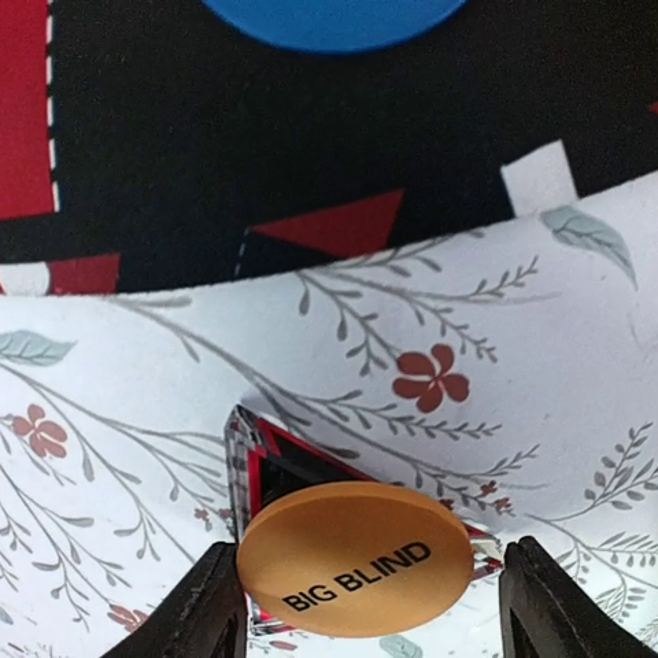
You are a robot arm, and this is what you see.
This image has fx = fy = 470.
How far is it from the fingertips to the blue disc at <313, 26>? (Unit: centimeters) Roughly is fine.
10
Based on the hand-eye camera, up or down to aim at the orange disc at <343, 558>?
up
